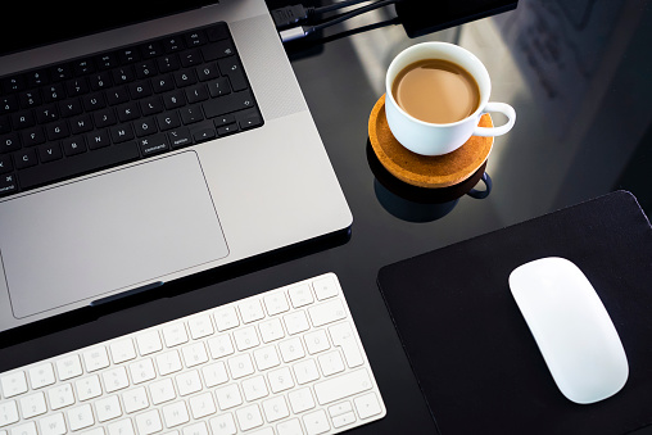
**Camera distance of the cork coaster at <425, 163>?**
34.4 inches

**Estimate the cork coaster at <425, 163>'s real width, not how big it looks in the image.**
3.5 inches

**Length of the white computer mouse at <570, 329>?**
4.3 inches

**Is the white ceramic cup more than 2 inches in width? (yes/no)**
yes

